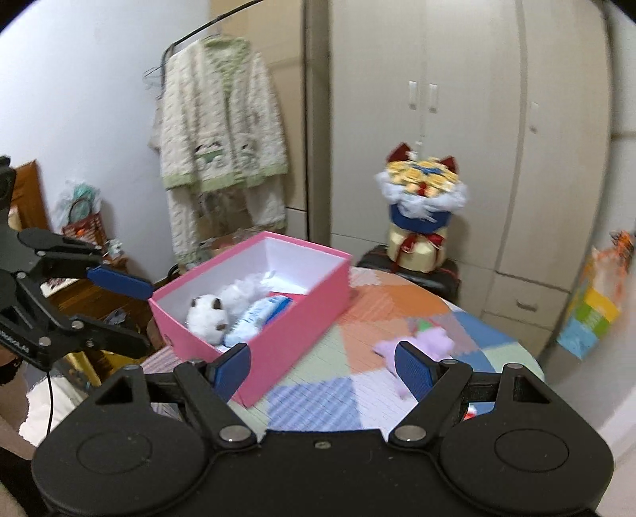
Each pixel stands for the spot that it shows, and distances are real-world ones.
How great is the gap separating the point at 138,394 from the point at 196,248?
1.245 meters

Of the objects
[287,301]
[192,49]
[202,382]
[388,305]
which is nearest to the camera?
[202,382]

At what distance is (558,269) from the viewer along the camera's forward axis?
0.857 metres

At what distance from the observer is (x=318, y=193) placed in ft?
4.588

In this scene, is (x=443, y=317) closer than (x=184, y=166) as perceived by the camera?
Yes

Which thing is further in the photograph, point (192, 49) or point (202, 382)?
point (192, 49)

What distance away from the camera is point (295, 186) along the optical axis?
1391 millimetres

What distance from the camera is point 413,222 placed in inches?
32.74

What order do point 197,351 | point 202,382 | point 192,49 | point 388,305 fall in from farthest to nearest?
1. point 192,49
2. point 388,305
3. point 197,351
4. point 202,382

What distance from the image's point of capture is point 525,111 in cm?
68.3

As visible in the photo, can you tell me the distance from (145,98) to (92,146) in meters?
0.392

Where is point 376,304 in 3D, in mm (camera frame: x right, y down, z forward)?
(107, 45, 585)

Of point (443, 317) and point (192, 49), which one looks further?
point (192, 49)

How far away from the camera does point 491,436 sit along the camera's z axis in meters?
0.049

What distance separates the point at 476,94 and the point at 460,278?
0.703m

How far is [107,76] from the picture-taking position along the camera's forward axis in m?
0.926

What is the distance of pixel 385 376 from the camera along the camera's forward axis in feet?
1.392

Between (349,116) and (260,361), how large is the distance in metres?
0.982

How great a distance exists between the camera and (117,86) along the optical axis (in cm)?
100.5

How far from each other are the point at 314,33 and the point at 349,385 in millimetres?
1405

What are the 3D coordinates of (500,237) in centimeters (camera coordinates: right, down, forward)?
(65.1, -16.2, 93.7)

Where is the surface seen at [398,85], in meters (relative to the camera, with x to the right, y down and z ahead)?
(0.267, -0.689, 0.855)

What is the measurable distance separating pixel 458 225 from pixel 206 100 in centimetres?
106.6
